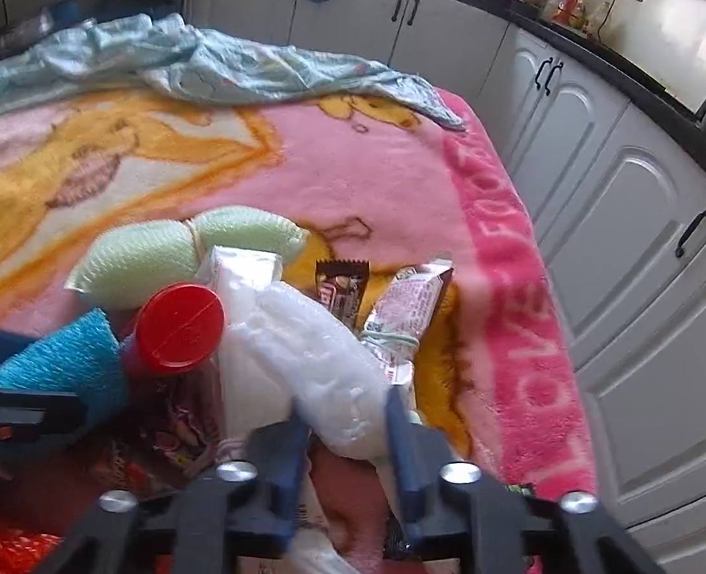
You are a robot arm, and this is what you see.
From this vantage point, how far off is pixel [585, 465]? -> 7.8 inches
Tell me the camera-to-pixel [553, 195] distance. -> 39.5 inches
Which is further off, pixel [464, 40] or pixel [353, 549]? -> pixel [464, 40]
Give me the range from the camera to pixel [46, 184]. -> 9.8 inches
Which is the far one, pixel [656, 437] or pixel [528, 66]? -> pixel [528, 66]
